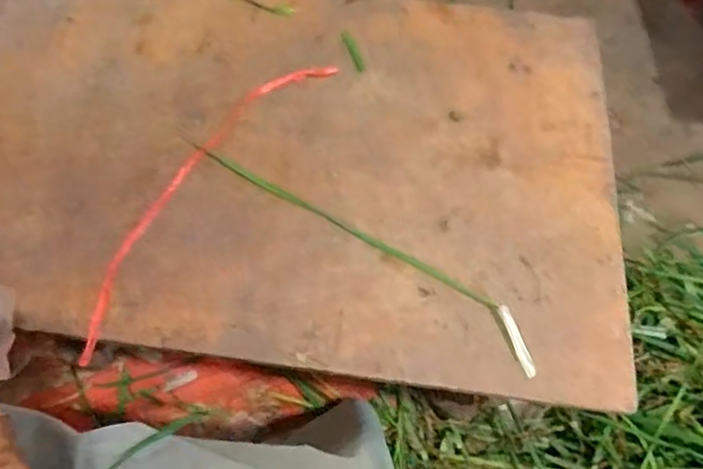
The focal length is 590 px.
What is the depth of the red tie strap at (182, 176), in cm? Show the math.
Opposite edges: (330, 66), (78, 360)
True span ≈ 34.1 cm
Apparent span = sqrt((330 - 78)^2 + (360 - 66)^2) = 387 px
Distance = focal length * true span / apparent span = 590 * 34.1 / 387 = 52.0 cm
